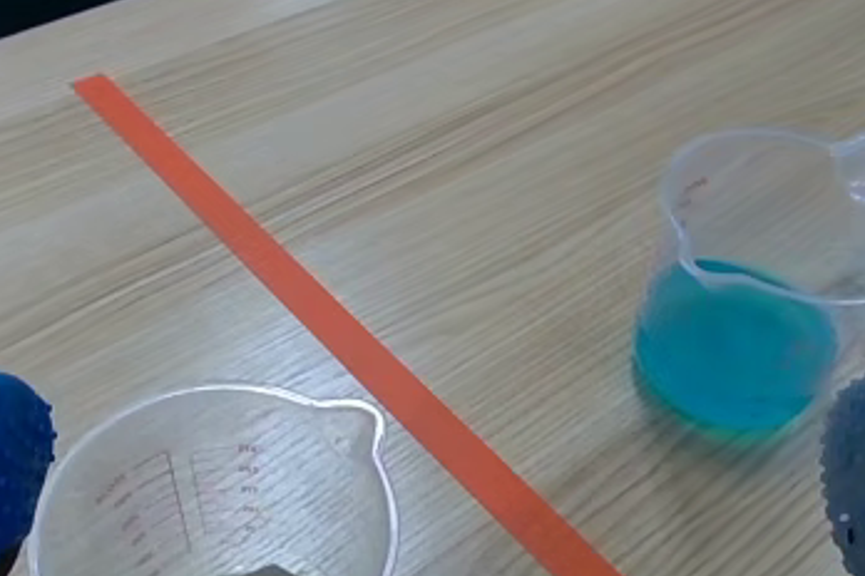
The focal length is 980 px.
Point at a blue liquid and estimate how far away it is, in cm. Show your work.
Pixel: (736, 356)
Opposite edges: (637, 328), (825, 385)
Span in pixels = √((825 − 637)² + (385 − 328)²) = 196 px
True span ≈ 7.2 cm
Depth = focal length × true span ÷ span in pixels = 980 × 7.2 ÷ 196 = 36.0 cm
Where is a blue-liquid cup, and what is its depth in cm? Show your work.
Pixel: (791, 244)
Opposite edges: (758, 432), (814, 137)
Span in pixels = √((814 − 758)² + (432 − 137)²) = 300 px
True span ≈ 11.3 cm
Depth = focal length × true span ÷ span in pixels = 980 × 11.3 ÷ 300 = 36.9 cm
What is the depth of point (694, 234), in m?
0.40
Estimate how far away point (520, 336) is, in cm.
41.4
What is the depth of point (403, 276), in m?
0.43
